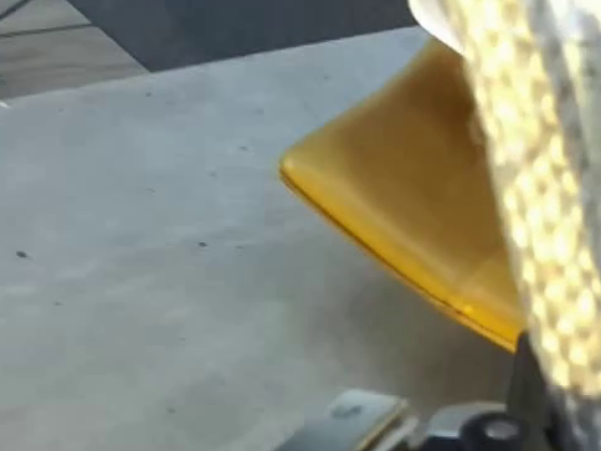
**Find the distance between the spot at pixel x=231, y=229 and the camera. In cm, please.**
approximately 83.1 centimetres

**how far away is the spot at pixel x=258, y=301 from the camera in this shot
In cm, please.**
approximately 76.8 centimetres

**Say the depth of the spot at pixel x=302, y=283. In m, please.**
approximately 0.806 metres

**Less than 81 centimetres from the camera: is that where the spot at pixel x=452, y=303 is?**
yep

